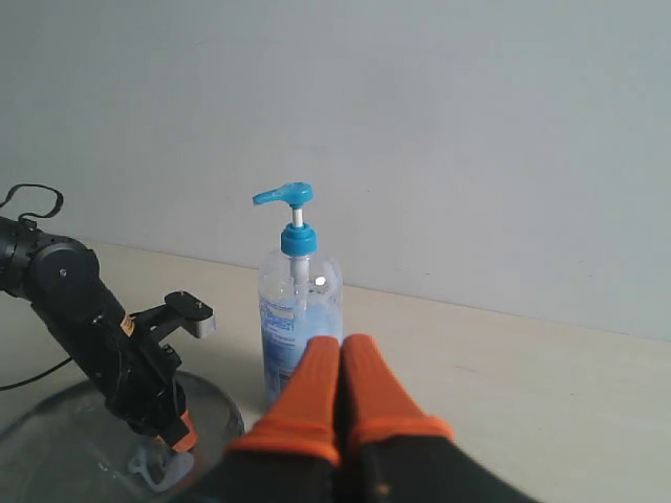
Question: Would you say point (x=552, y=121) sits under 40 cm away from the camera? Reply YES or NO.
Answer: NO

Question: Where along the depth axis is point (x=305, y=328), counting from the camera?
Answer: ~51.5 cm

Question: Let me know whether point (x=664, y=339) is farther from the camera than 200 cm. Reply YES or NO.
Answer: NO

Question: Camera distance of point (x=376, y=129)?
Answer: ~69.8 cm

Question: How far does point (x=620, y=221) lie from the point of view of this shot?
Answer: ~64.2 cm

Question: How far is it from point (x=376, y=129) over to point (x=305, y=328)?
Answer: ~31.0 cm

